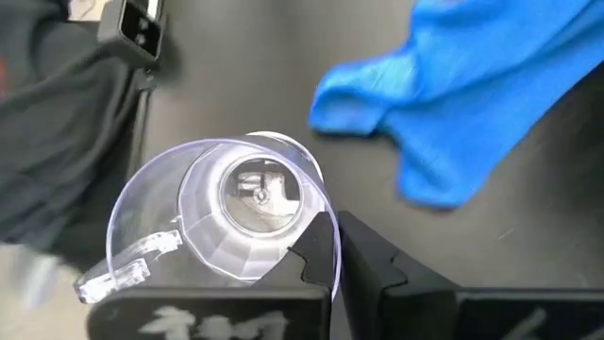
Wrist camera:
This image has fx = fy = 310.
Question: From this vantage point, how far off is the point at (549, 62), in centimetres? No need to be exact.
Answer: 19 cm.

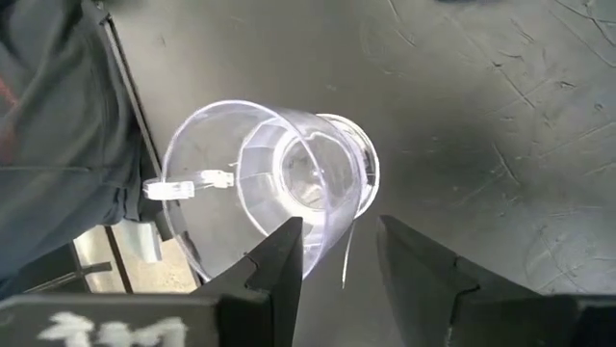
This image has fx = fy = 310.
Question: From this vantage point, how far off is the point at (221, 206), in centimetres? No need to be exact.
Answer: 23 cm.

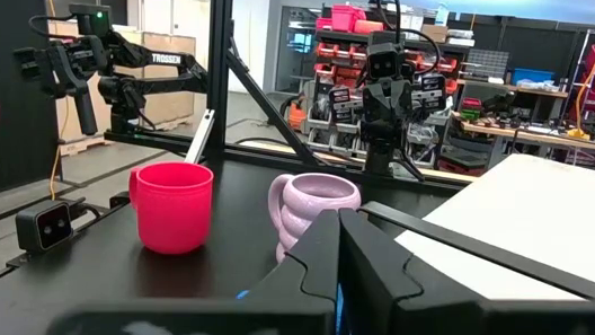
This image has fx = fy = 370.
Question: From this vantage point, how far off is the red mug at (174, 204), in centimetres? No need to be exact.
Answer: 40 cm.

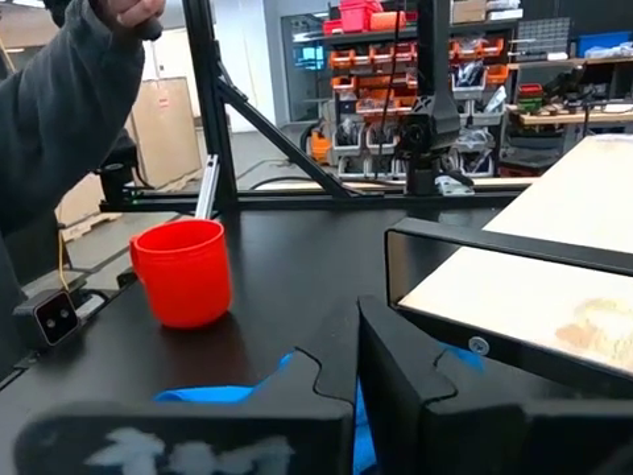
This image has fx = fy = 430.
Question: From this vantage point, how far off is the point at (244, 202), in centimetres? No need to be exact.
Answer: 78 cm.

